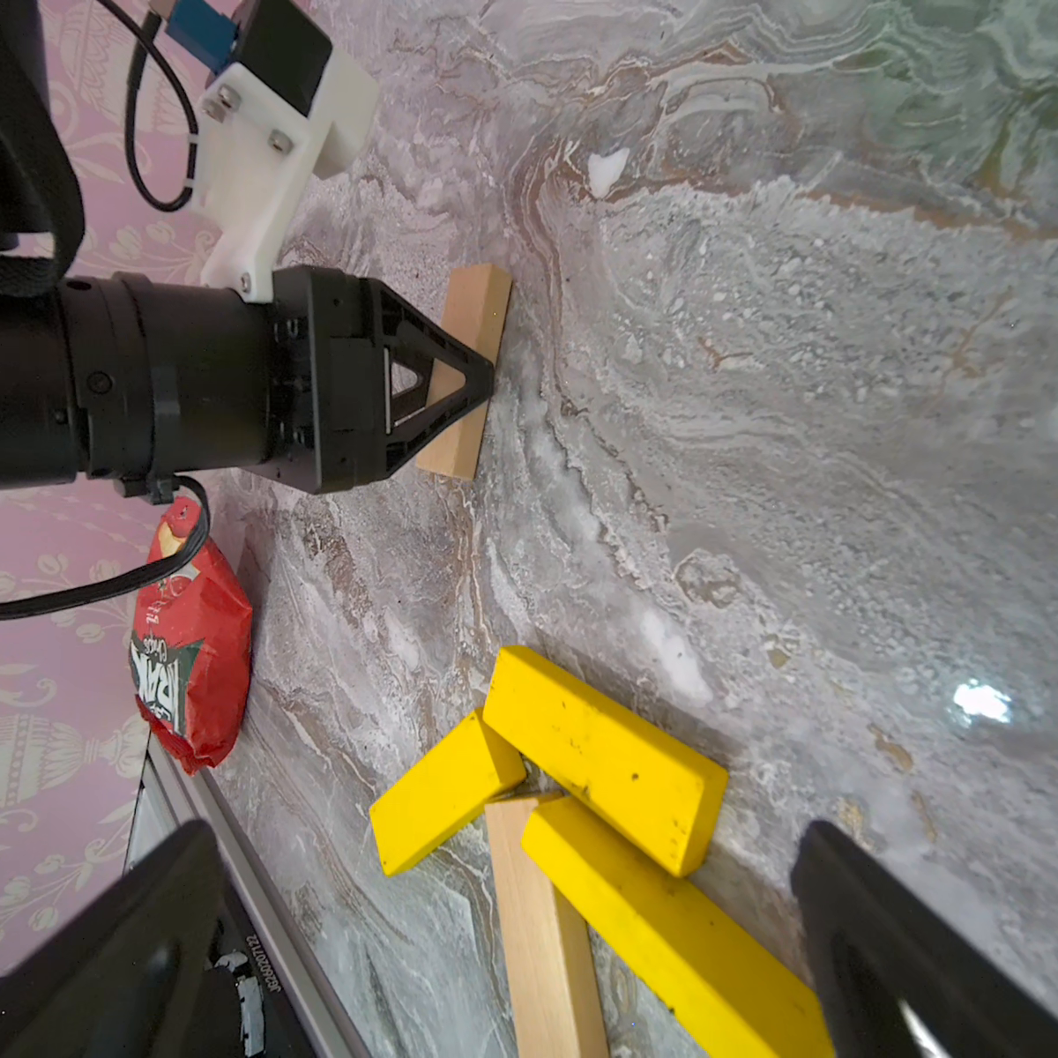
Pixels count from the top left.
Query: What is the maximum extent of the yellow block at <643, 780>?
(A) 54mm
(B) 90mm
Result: (B) 90mm
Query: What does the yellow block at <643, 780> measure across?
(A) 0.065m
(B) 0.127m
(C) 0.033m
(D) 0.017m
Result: (C) 0.033m
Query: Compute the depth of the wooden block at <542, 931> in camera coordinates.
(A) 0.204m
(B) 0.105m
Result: (A) 0.204m
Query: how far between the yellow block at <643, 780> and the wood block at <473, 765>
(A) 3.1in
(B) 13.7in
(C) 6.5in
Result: (A) 3.1in
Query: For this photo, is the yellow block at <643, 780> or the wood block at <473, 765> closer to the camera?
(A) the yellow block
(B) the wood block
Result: (A) the yellow block
